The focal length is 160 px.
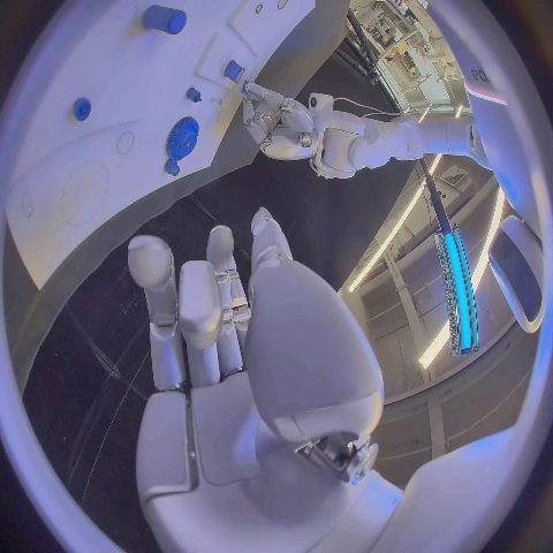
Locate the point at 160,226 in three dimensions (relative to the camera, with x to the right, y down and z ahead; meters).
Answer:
(-0.537, -0.193, 0.629)

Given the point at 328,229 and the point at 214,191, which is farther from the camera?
the point at 328,229

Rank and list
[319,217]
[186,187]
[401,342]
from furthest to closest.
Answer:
[401,342] → [319,217] → [186,187]

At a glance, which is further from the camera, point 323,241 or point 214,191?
point 323,241

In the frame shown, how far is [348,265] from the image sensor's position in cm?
129.9

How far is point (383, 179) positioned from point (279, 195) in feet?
3.066

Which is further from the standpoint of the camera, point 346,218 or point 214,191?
point 346,218

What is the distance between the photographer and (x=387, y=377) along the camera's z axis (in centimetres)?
193.8

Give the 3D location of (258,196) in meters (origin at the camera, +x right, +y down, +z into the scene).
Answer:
(-0.088, -0.442, 1.024)

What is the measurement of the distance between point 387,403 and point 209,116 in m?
2.220

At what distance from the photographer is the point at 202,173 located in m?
0.351

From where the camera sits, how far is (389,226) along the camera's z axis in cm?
255.5

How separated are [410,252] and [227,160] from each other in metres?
3.471

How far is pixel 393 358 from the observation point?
79.61 inches

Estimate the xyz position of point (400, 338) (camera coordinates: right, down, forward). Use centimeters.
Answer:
(224.8, 87.0, 207.6)

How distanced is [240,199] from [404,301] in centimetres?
252.0

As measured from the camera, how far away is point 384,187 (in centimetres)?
106.9

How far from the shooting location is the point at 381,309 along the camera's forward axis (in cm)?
251.6

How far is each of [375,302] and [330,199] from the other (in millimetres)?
2438

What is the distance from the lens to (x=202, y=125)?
21.1cm

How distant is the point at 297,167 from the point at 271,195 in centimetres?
24.9

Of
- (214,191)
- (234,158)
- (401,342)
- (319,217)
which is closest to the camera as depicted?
(234,158)

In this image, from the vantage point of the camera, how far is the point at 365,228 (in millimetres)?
1187
